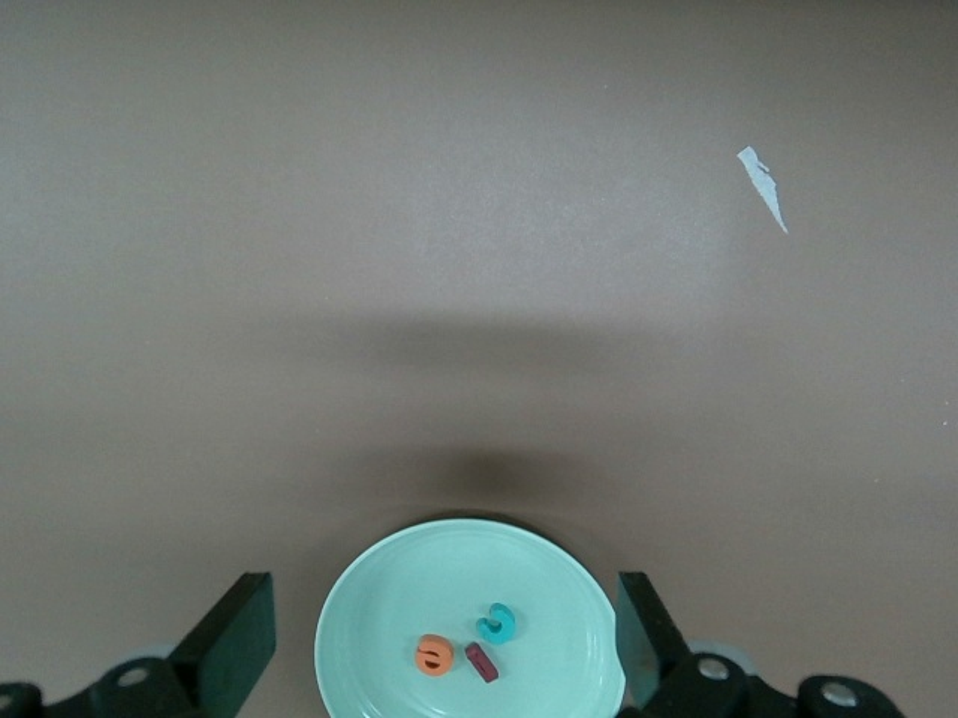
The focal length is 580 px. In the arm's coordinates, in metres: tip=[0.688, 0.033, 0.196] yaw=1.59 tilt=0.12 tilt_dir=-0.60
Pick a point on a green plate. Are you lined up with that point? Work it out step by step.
Green plate: at (434, 576)
Going straight down, the gripper lands at: (488, 406)
Offset right in the image ≈ -0.037 m
Offset up in the image ≈ -0.111 m
Image right, in the arm's axes = (cos(yaw), sin(yaw)) = (cos(1.59), sin(1.59)) = (-0.019, 1.000)
Image up, in the arm's axes = (-sin(yaw), cos(yaw)) = (-1.000, -0.019)
Move = offset right · image right + offset up · image up = -0.037 · (-0.019, 1.000) + (-0.111) · (-1.000, -0.019) = (0.112, -0.035) m
Goal = tip + move = (0.688, 0.033) + (0.112, -0.035) = (0.800, -0.002) m
Distance to move = √(0.112² + (-0.035)²) = 0.117 m
Lined up (within 0.02 m)? 0.117 ≥ 0.02, so no
